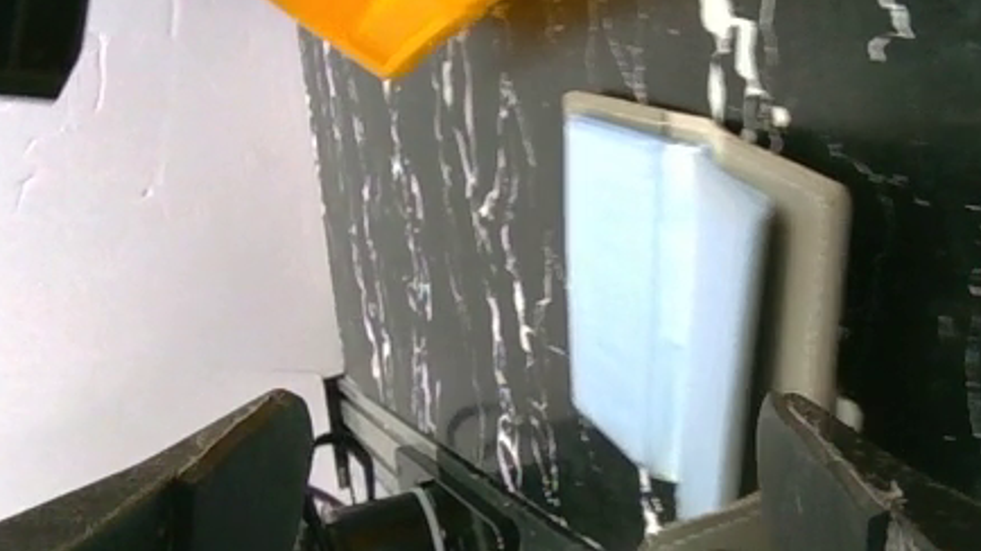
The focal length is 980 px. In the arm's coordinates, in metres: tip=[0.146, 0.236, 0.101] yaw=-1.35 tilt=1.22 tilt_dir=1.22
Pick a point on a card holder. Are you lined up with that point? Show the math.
Card holder: pixel (670, 292)
Going straight down, the gripper lands at: (967, 326)
Offset right in the picture ≈ -0.086 m
Offset up in the picture ≈ -0.019 m, ignoring height (the point only appears above the landing spot because of the viewpoint)
Picture right, in the arm's axes = (cos(yaw), sin(yaw)) = (cos(-1.35), sin(-1.35)) = (0.219, -0.976)
Picture up, in the arm's axes = (-sin(yaw), cos(yaw)) = (0.976, 0.219)
Move = offset right × picture right + offset up × picture up = -0.086 × (0.219, -0.976) + (-0.019) × (0.976, 0.219) = (-0.037, 0.080) m
New position = tip + move = (0.146, 0.236) + (-0.037, 0.080) = (0.109, 0.316) m
Distance to move = √((-0.037)² + 0.080²) = 0.088 m
Lined up (within 0.02 m)? 0.088 ≥ 0.02, so no
